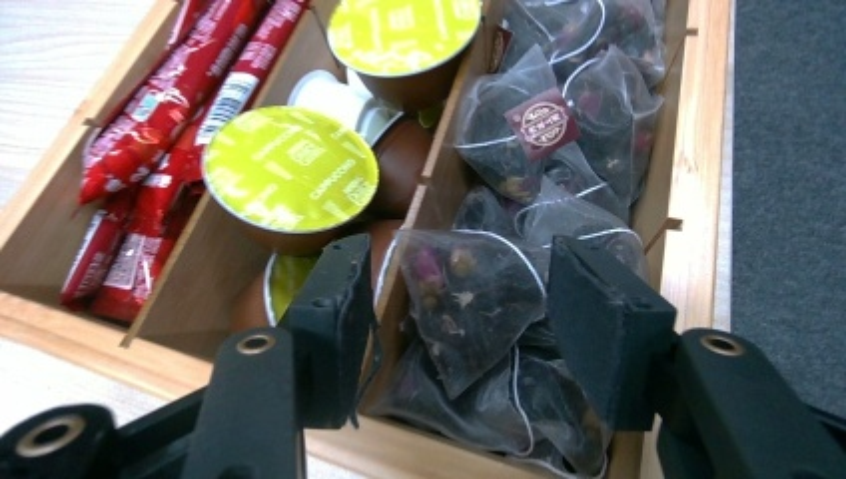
> Set the gripper width for the tea bag @ (611,102): how wide is it? Roughly is fine.
32 mm.
